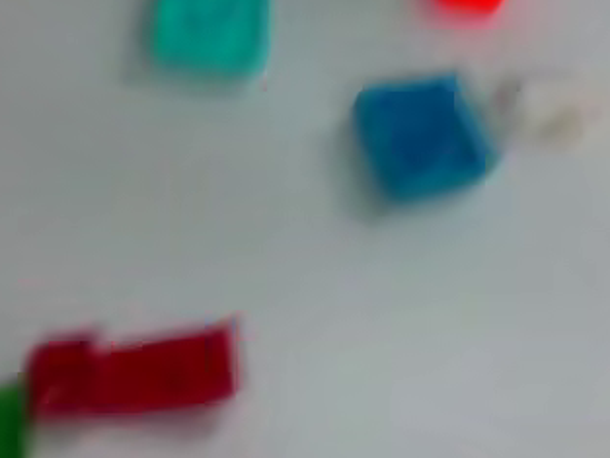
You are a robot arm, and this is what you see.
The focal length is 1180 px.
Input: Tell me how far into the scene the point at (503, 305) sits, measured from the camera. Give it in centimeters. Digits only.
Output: 31.7
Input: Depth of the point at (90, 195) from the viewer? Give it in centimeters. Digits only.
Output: 30.6
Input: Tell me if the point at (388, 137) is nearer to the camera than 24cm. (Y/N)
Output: N
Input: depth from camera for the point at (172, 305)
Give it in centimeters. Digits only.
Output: 29.6
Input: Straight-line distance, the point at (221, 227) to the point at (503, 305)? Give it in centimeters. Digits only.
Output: 7.7
